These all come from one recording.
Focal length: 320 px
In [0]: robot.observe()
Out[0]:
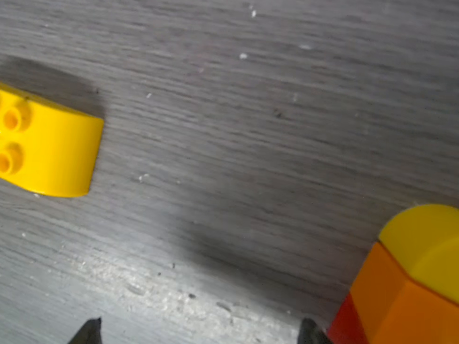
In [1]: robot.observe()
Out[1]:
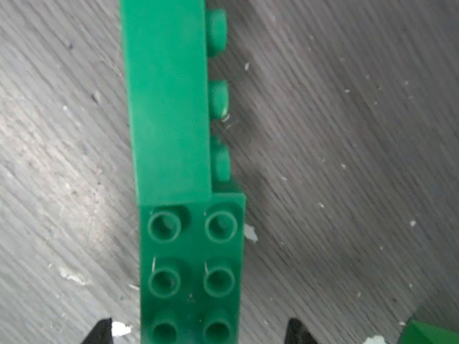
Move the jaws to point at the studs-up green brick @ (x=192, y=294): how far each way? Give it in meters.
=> 0.005 metres left, 0.014 metres up
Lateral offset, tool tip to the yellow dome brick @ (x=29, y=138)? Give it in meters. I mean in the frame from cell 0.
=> 0.068 metres left
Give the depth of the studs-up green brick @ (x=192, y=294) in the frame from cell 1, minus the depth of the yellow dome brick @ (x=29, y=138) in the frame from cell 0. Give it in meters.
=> -0.029 metres
